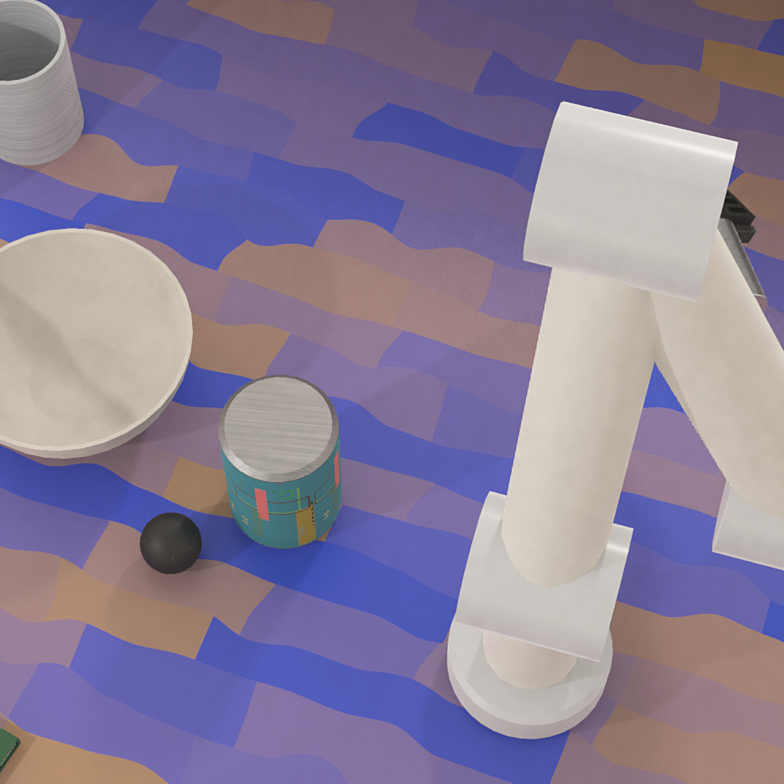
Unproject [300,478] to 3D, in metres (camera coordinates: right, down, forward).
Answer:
(-0.055, 0.052, 1.172)

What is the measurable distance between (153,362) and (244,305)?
80 mm

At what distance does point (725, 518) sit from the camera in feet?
3.45

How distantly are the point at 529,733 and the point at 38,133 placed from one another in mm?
548

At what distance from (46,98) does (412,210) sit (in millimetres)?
269

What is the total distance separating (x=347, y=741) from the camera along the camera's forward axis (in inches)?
47.39

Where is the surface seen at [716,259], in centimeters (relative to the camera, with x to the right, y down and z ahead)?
(15.5, -6.3, 92.5)

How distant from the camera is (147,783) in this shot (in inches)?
46.87

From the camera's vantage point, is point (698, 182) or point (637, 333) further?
point (637, 333)

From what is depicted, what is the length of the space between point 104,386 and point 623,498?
0.36 m

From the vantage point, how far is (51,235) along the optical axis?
51.20 inches

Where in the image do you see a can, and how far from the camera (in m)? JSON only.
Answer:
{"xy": [281, 460], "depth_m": 1.172}

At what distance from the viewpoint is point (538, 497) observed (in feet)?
3.35

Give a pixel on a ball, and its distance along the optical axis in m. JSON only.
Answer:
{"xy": [170, 542], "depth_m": 1.224}

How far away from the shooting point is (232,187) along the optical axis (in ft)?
4.58

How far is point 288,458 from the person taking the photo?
1.17 m

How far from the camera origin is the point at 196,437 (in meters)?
1.30

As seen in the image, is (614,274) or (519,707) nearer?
(614,274)
